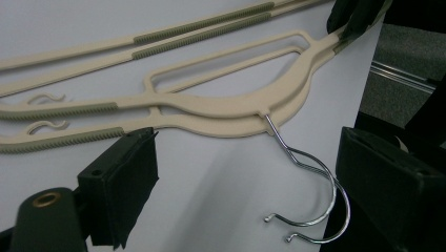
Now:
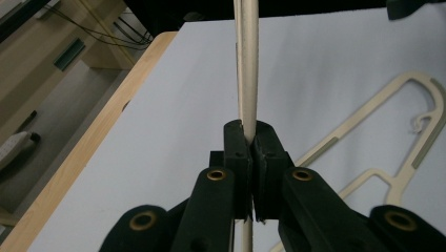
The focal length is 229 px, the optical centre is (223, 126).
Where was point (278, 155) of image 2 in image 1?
on the gripper
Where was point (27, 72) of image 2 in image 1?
out of view
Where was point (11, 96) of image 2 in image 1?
out of view
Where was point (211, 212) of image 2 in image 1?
on the gripper
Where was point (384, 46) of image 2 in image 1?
out of view
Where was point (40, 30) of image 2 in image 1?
out of view
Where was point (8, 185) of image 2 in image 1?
out of view
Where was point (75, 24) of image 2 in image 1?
out of view
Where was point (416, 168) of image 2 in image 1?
[335, 53]
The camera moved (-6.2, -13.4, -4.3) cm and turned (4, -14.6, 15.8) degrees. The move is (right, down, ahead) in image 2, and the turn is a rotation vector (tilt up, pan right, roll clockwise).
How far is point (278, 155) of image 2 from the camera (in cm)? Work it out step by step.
Match in image 1: it moves with the camera, so can't triangulate
Depth ≈ 7.9 cm
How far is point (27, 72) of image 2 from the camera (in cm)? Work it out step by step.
Match in image 1: out of view, so can't triangulate
Depth ≈ 114.9 cm
